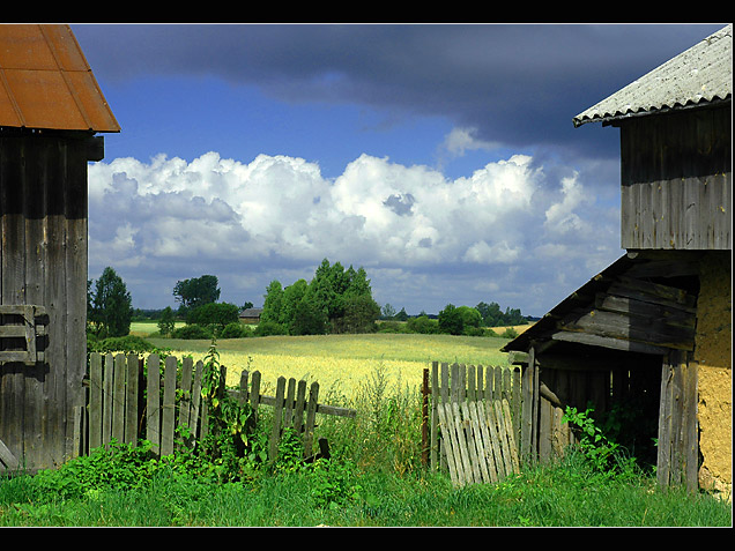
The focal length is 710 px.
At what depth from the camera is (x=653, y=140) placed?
10113 millimetres

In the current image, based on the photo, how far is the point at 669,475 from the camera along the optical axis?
33.6 feet

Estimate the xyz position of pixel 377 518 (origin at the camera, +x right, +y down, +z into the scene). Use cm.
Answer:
(12, 286, 838)

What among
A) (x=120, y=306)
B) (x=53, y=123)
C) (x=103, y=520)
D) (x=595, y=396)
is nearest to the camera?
(x=103, y=520)

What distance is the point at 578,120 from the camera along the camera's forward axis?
33.8 feet

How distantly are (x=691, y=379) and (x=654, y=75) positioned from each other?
4.53 m

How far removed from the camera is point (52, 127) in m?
10.3

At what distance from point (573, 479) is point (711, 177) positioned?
480cm

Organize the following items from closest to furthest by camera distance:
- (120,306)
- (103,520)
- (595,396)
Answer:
(103,520) → (595,396) → (120,306)

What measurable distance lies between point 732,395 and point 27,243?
399 inches

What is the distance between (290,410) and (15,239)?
482cm

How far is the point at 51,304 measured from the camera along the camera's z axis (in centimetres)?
1066

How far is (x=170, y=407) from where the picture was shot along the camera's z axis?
34.4ft

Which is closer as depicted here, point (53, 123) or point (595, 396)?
point (53, 123)

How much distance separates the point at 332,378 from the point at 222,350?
2034 cm

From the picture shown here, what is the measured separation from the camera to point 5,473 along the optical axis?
10302 millimetres

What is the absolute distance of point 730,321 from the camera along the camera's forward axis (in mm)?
9673

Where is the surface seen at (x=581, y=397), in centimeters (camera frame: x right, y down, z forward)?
(371, 212, 1233)

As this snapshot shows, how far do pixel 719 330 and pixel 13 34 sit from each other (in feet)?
38.1

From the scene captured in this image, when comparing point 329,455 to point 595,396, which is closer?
point 329,455

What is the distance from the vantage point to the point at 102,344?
24.8 m

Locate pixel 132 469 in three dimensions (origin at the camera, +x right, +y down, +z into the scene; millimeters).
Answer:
(-3353, 2768, 10103)

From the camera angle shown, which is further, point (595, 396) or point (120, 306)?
point (120, 306)
